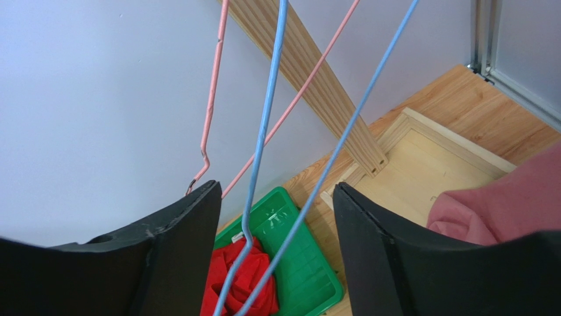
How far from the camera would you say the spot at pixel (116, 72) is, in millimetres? approximately 362 millimetres
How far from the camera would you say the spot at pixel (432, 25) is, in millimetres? approximately 482 millimetres
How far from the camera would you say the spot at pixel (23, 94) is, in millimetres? approximately 345 millimetres
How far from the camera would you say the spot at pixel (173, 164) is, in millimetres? approximately 512 millimetres
